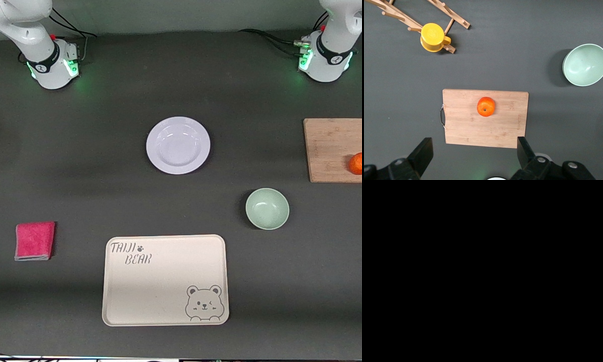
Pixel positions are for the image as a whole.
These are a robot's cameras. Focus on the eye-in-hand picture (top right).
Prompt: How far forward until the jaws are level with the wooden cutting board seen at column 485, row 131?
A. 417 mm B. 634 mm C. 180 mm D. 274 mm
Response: A

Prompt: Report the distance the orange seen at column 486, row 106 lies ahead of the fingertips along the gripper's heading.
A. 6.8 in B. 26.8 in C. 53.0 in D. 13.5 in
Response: D

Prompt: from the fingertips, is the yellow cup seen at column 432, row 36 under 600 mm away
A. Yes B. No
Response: A

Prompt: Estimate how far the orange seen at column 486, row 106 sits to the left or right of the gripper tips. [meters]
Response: Right 0.016 m

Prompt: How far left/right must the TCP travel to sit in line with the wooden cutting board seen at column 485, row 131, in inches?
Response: Right 0.5 in

